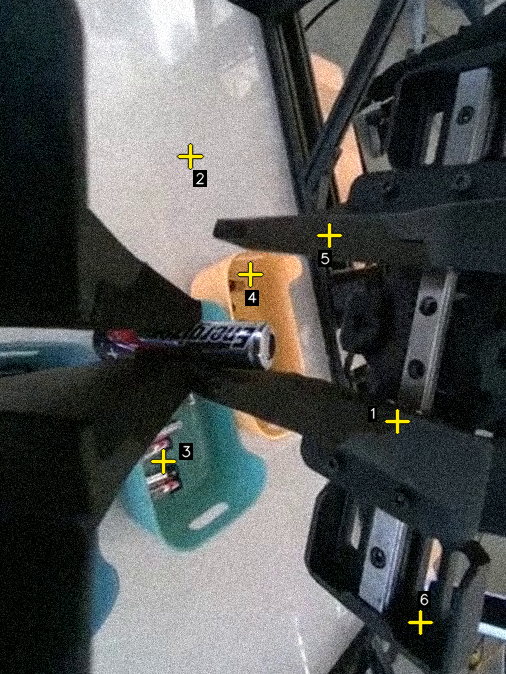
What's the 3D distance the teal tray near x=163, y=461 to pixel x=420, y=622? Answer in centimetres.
Best guess: 24.6 cm.
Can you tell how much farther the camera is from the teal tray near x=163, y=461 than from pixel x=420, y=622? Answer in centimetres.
21.5 cm farther.
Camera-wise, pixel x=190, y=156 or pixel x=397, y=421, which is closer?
The nearer one is pixel x=397, y=421.
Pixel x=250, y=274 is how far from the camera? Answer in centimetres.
Somewhere near 42.9 cm.
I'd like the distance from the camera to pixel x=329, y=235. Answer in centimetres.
Pixel x=329, y=235 sits about 12.0 cm away.
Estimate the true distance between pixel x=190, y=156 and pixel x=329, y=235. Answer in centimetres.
Somewhere around 34.6 cm.
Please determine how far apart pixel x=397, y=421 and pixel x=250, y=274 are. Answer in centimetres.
roughly 31.9 cm
